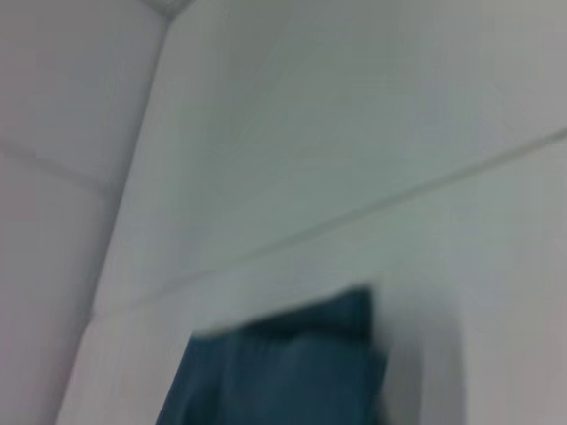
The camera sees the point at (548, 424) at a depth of 296 mm.
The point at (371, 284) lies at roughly 431 mm from the camera.
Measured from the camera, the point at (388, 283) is 418 mm away.
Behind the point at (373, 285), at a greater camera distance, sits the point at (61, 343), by 429 mm.
